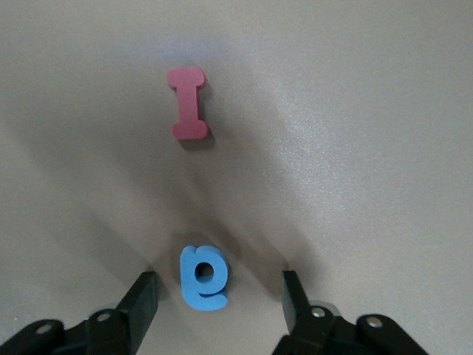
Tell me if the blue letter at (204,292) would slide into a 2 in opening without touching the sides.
yes
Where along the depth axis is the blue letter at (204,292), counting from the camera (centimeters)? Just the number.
14.2
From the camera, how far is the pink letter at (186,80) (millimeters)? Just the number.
127
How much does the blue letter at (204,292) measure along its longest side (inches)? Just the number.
1.3
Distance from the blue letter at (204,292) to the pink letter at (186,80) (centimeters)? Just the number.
10.1
